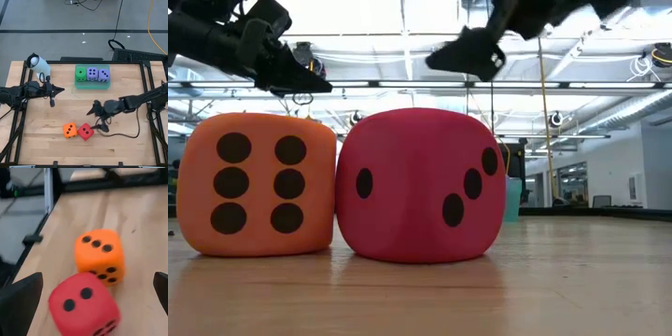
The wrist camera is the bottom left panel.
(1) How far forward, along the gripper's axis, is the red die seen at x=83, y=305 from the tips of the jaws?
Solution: 2.3 inches
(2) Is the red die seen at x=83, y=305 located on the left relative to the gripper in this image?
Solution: Yes
